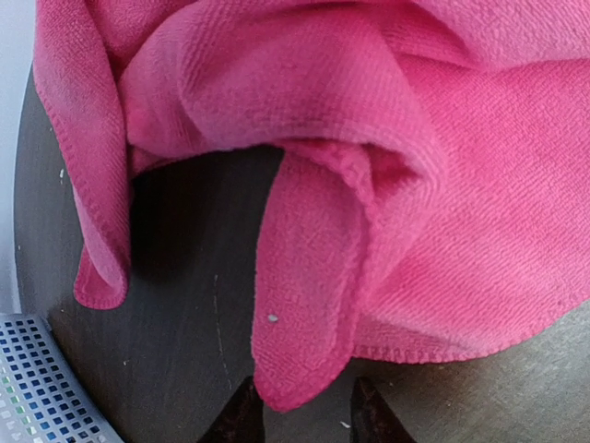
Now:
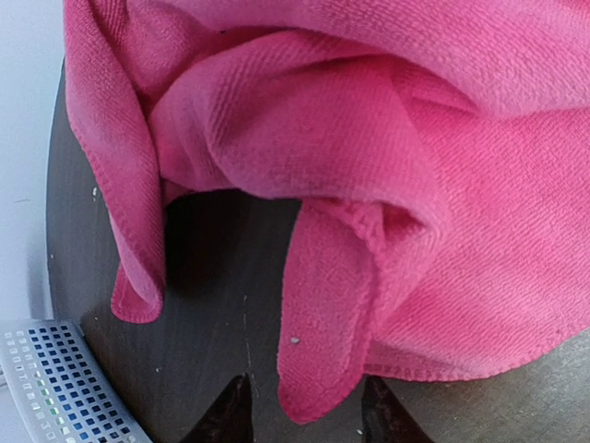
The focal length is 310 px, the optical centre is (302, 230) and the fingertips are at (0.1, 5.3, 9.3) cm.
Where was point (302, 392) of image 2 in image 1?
[282, 376]
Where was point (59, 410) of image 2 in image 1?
[25, 408]
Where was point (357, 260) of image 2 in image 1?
[342, 221]
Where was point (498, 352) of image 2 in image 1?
[498, 325]
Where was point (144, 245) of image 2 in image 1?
[106, 216]
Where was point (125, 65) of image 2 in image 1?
[98, 22]
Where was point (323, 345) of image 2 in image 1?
[304, 322]
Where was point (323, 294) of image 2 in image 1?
[303, 263]
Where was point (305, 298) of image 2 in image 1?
[283, 270]
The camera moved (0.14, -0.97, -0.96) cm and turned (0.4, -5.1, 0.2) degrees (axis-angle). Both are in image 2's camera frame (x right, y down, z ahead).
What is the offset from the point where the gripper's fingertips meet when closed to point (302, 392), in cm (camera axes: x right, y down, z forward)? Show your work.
In image 1: (282, 376)
Lens distortion: too large to triangulate
Estimated depth ≈ 9.0 cm
Right of the camera ≈ 0.0 cm
Down from the camera ≈ 5.1 cm
From the fingertips = (right, down, depth) - fingertips = (0.0, 5.1, 9.0) - (0.1, 5.3, 9.3) = (-0.1, -0.2, -0.3) cm
Between the fingers? yes
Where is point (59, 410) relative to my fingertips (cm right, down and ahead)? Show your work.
In image 1: (25, 408)
Lens distortion: too large to triangulate
Estimated depth ≈ 18.5 cm
Right of the camera ≈ -21.6 cm
Down from the camera ≈ 15.9 cm
From the fingertips = (right, down, depth) - fingertips = (-21.6, 15.9, 18.5) - (0.1, 5.3, 9.3) = (-21.7, 10.6, 9.2) cm
Between the fingers? no
